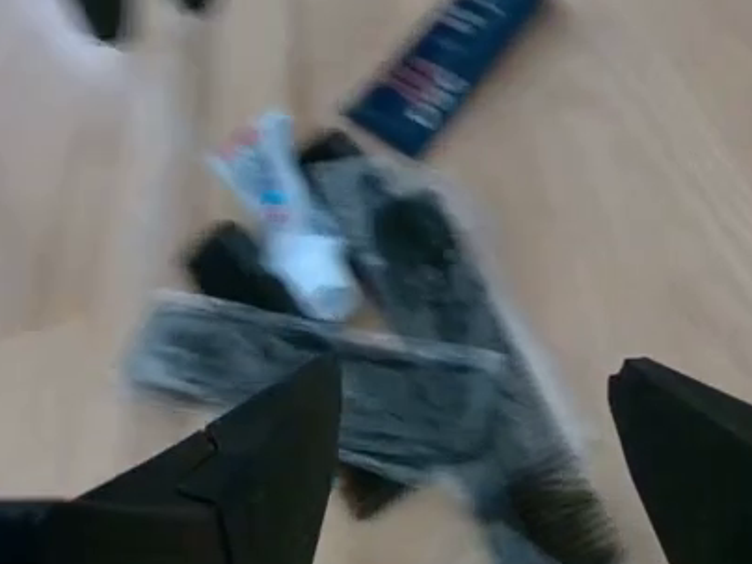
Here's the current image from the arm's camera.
> In this camera frame, is the dark blue tube at <460, 34> above or below where the gripper is pointing, i.e. should it move up or down?
up
> Relative to where the hand is now, is the white tube at <280, 214> left or right?
left
> How far must you still advance to be level with the white tube at <280, 214>? A rough figure will do.
10 cm
